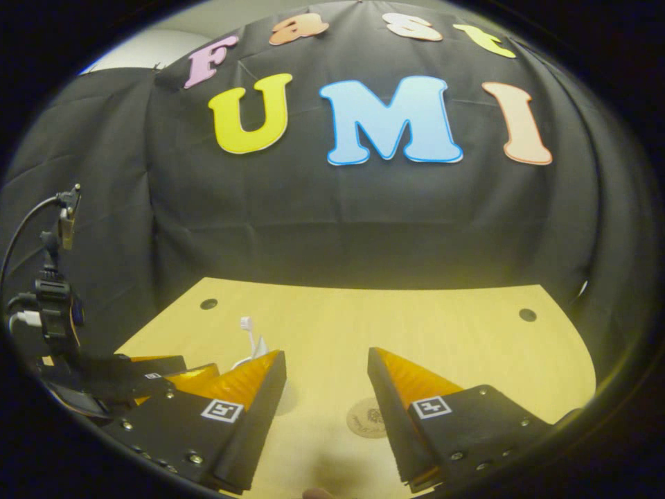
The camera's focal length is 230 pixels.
**Question:** Verify: the coaster at (368, 418) has smaller depth from the camera than pixel (186, 229).
A) No
B) Yes
**Answer:** B)

**Question:** how far is it pixel (237, 341) to the coaster at (368, 418)
A) 65.7 cm
B) 31.4 cm
**Answer:** B)

**Question:** What's the range from the camera to pixel (415, 147)?
A) 27.4 cm
B) 48.7 cm
C) 8.7 cm
D) 15.4 cm
**Answer:** B)

**Question:** how far between pixel (186, 229) and pixel (135, 251)
A) 12.8 cm
B) 27.7 cm
**Answer:** B)

**Question:** Estimate how far from the lens pixel (135, 251) is.
A) 36.1 cm
B) 65.6 cm
**Answer:** B)

